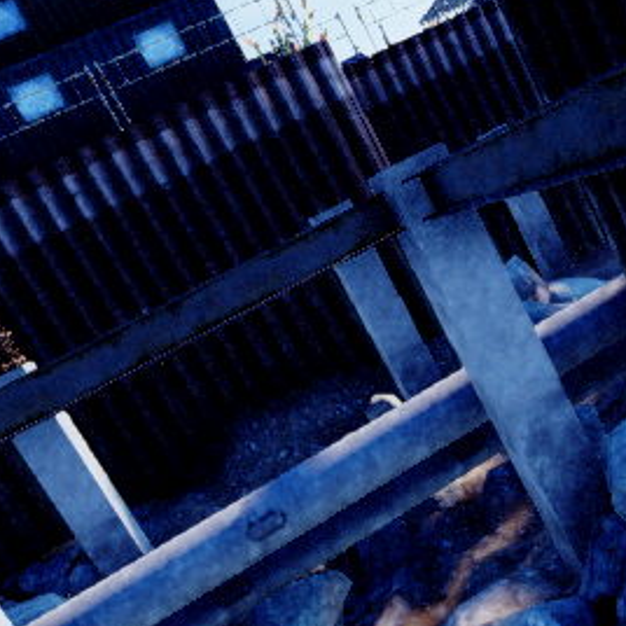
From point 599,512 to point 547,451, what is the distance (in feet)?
2.52

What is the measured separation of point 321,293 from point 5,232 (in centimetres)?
599

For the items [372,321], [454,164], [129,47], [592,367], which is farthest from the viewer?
[129,47]

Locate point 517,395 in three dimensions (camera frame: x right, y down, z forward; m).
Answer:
(1.85, 0.74, 6.45)

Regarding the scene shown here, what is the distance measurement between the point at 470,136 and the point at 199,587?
607 inches

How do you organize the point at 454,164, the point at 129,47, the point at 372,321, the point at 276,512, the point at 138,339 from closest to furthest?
the point at 454,164 < the point at 138,339 < the point at 276,512 < the point at 372,321 < the point at 129,47

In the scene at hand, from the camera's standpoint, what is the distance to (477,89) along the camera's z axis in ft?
66.2

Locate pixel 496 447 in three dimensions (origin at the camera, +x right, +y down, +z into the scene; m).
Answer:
(2.36, 1.70, 9.17)

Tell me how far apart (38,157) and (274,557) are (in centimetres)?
1204

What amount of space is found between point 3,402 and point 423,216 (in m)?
3.62

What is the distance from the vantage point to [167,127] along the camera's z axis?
51.0ft

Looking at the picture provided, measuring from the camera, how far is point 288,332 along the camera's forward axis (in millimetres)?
16074

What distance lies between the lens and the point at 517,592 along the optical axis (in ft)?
23.9

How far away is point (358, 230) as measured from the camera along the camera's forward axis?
652cm

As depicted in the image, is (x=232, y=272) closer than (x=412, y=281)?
Yes

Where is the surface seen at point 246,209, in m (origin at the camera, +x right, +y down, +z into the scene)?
(-1.22, -2.13, 15.86)

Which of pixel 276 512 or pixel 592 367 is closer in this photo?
pixel 276 512

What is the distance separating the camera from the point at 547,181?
3.82 meters

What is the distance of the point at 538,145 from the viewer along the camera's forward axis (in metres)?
3.93

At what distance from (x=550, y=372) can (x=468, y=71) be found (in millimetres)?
15559

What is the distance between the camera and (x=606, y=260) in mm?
19600

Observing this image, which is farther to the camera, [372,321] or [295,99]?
[295,99]

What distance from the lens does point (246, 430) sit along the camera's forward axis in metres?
15.6
